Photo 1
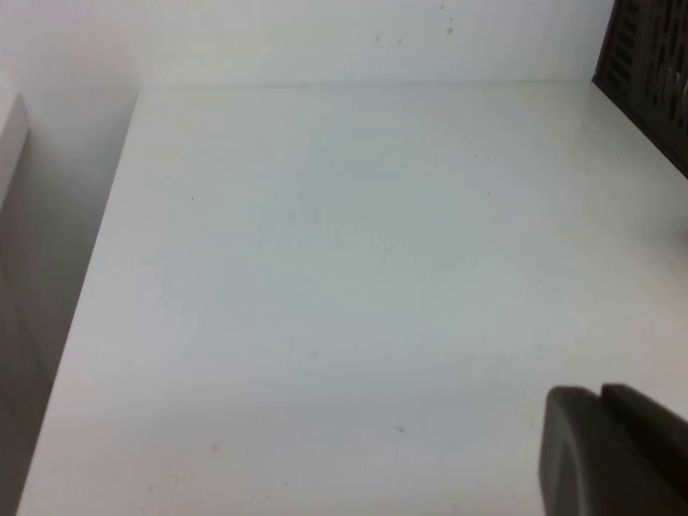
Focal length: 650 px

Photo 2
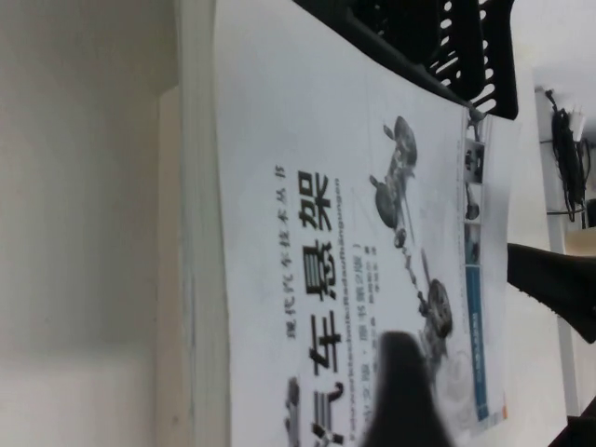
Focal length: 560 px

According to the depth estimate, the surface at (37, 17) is 9.4 inches from the camera.
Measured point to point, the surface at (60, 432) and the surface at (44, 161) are 4.3 inches apart.
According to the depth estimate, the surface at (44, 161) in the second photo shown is 9.2 inches from the camera.
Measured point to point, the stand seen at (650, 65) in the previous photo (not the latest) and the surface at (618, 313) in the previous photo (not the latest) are 10.4 inches apart.
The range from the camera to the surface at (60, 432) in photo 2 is 8.7 inches.
